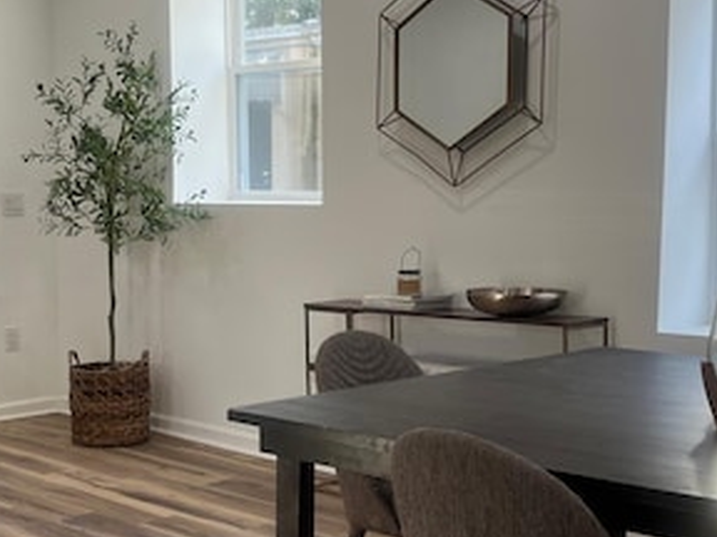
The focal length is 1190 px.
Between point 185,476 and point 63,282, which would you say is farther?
point 63,282

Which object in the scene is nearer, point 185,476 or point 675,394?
point 675,394

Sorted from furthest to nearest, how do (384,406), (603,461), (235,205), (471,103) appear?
(235,205), (471,103), (384,406), (603,461)

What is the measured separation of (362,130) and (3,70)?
7.29ft

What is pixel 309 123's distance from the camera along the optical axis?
209 inches

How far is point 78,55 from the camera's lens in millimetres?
5991

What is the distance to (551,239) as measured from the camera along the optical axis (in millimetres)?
4163

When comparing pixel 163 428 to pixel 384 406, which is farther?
pixel 163 428

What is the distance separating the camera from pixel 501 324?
13.8 ft

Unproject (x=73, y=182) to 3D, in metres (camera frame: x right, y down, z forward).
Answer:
(-1.35, -0.41, 5.57)

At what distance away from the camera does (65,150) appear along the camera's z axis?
609 cm

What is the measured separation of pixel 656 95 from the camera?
3870 millimetres

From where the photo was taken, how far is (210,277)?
214 inches

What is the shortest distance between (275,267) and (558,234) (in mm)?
1471

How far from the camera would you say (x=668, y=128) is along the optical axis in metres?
3.86

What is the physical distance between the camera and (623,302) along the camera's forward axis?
13.1 ft

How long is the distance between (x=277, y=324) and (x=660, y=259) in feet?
6.14

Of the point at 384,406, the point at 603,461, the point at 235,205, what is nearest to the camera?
the point at 603,461

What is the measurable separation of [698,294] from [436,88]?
1211 mm

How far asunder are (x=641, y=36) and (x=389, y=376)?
161 cm

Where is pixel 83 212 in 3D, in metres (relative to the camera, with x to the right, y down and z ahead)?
(-1.34, -0.27, 5.76)

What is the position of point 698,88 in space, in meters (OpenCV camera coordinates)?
(1.12, -0.60, 3.97)

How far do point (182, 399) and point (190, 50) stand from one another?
1.65 metres
